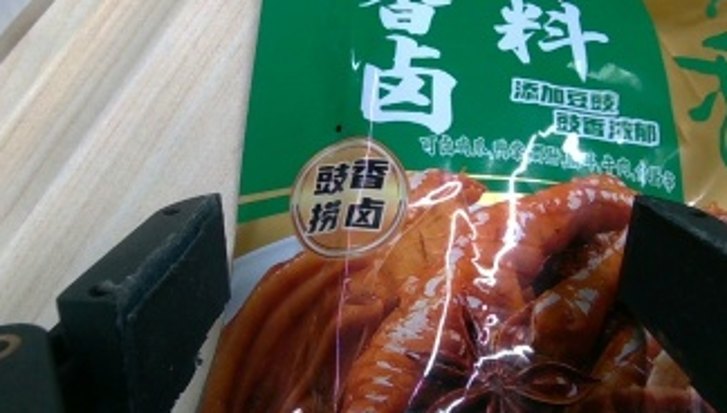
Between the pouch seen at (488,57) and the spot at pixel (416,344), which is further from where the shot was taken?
the pouch seen at (488,57)
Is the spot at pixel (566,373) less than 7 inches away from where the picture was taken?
yes
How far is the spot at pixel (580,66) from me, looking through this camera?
approximately 11.6 centimetres
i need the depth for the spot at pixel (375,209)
approximately 9.9 centimetres
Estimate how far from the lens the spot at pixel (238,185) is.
approximately 11.3 centimetres
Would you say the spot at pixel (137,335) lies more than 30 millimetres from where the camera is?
yes
